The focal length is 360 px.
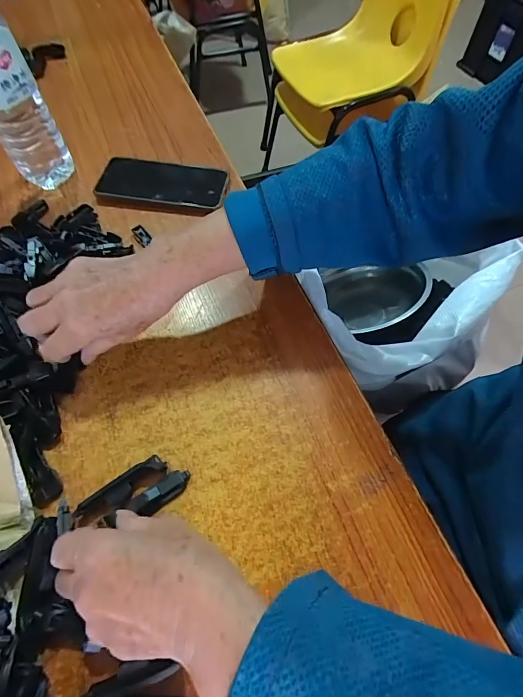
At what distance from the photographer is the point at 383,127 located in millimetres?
281

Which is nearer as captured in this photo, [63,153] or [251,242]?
[251,242]

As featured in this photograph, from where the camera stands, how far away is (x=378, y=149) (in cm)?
27.5

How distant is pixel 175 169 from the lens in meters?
0.481

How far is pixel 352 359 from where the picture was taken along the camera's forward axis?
40.7 centimetres

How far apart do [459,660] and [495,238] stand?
0.948ft

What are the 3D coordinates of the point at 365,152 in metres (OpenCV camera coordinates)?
(0.081, -0.151, 0.281)

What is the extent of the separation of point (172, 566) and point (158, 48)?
2.634 feet

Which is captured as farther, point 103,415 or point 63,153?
point 63,153

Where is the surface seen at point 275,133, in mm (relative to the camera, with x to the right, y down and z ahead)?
(48, -755, 1276)

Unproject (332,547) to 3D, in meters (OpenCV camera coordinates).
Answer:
(0.056, 0.156, 0.285)

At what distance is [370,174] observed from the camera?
28.6 centimetres

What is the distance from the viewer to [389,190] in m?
0.280

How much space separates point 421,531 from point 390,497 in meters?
0.032

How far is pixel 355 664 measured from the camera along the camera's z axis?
0.566 ft

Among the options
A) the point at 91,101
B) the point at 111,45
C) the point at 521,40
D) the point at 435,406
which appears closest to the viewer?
the point at 435,406

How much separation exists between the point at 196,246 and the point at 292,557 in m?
0.258

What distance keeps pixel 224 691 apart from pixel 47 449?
9.34 inches

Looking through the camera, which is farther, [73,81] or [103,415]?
[73,81]

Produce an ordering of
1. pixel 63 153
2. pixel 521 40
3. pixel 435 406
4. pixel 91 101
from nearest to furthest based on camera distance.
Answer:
1. pixel 435 406
2. pixel 63 153
3. pixel 91 101
4. pixel 521 40

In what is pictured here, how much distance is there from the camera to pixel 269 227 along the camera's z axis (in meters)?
0.296

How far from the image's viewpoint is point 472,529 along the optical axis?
0.345 metres

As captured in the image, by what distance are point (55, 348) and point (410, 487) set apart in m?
0.324
